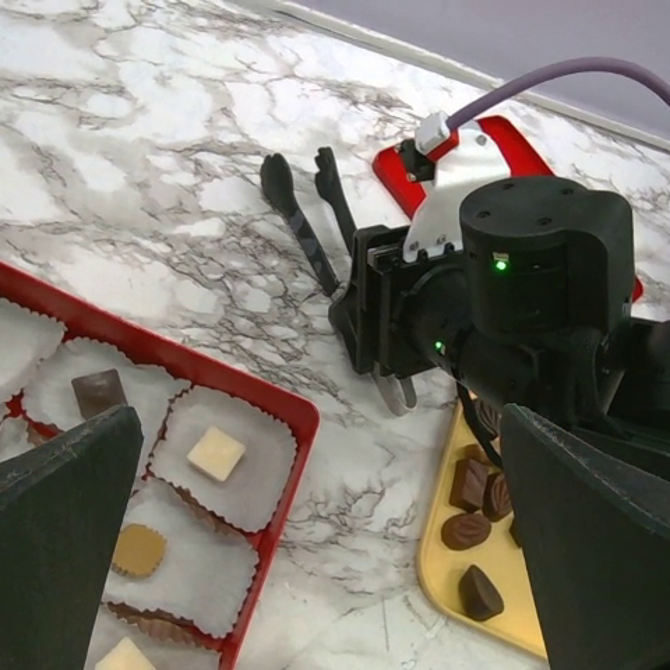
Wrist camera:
To tow the tan round closer to the centre of the photo, which side of it should the rope be tied to, left or right?
Answer:
right
Taking rightward in the camera view as positive, is the sideways position of the tan round minus that of the gripper positive or negative?
Answer:
negative
If every pixel's y were replaced by height minus y, which side would the white square land on, right or left?
Answer:
left
Suppose you stand behind the camera facing the same way. Which shoulder, left or right, is the white square farther from?
Answer:
right
